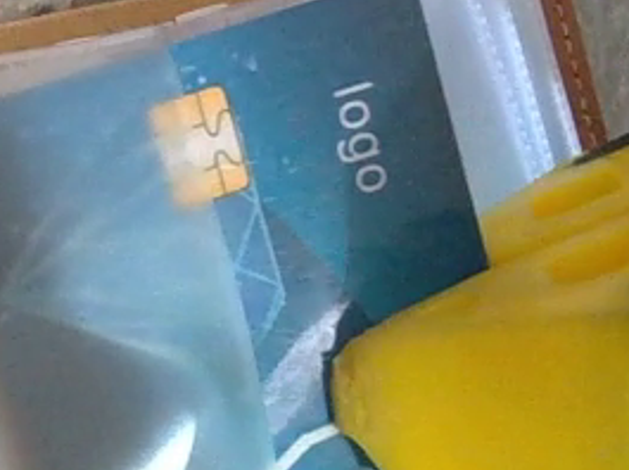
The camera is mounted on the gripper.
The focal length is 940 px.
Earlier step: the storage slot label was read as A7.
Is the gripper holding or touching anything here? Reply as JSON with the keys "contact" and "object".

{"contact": true, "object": "blue card with a gold chip"}

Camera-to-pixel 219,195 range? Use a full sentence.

The camera sees pixel 219,195 at a depth of 9.7cm.

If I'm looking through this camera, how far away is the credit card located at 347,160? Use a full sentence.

The distance from the camera to the credit card located at 347,160 is 10.4cm.

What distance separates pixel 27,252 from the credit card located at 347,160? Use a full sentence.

The credit card located at 347,160 lies at a distance from pixel 27,252 of about 3.7cm.

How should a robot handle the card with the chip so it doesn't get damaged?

Hold it gently by its edges without bending it, and avoid scraping the chip.

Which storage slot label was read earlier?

The storage slot label read earlier was A7.

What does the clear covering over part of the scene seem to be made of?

It looks like thin, see-through plastic.

